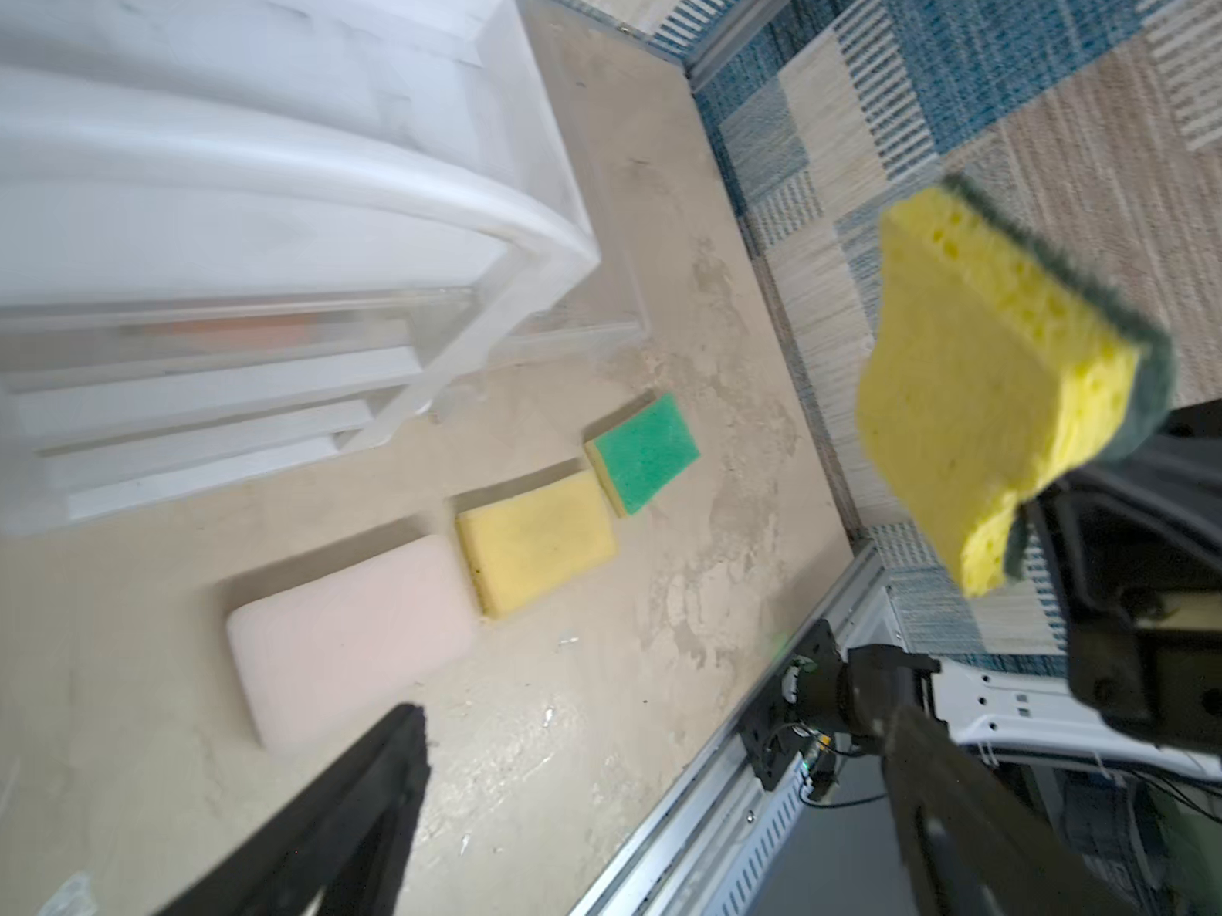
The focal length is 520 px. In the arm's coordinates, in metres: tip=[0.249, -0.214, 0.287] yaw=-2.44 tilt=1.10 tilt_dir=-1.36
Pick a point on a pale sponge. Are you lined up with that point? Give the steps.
Pale sponge: at (340, 640)
Where the gripper would land if lowered vertically: (315, 709)
Gap right in the image ≈ 0.002 m
Gap up in the image ≈ 0.031 m
Image right, in the arm's axes = (cos(yaw), sin(yaw)) = (cos(-2.44), sin(-2.44)) = (-0.764, -0.645)
Image up, in the arm's axes = (-sin(yaw), cos(yaw)) = (0.645, -0.764)
Move = gap right · image right + gap up · image up = 0.002 · (-0.764, -0.645) + 0.031 · (0.645, -0.764) = (0.018, -0.025) m
Target = tip + move = (0.249, -0.214) + (0.018, -0.025) = (0.267, -0.239) m
Length of the move = √(0.018² + (-0.025)²) = 0.031 m
Lined up (within 0.02 m)? 0.031 ≥ 0.02, so no
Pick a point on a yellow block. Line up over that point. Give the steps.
Yellow block: at (535, 538)
Where the gripper would land if lowered vertically: (315, 709)
Gap right in the image ≈ 0.112 m
Gap up in the image ≈ 0.104 m
Image right, in the arm's axes = (cos(yaw), sin(yaw)) = (cos(-2.44), sin(-2.44)) = (-0.764, -0.645)
Image up, in the arm's axes = (-sin(yaw), cos(yaw)) = (0.645, -0.764)
Move = gap right · image right + gap up · image up = 0.112 · (-0.764, -0.645) + 0.104 · (0.645, -0.764) = (-0.018, -0.152) m
Target = tip + move = (0.249, -0.214) + (-0.018, -0.152) = (0.231, -0.366) m
Length of the move = √((-0.018)² + (-0.152)²) = 0.153 m
Lined up before moving (within 0.02 m)? 0.153 ≥ 0.02, so no
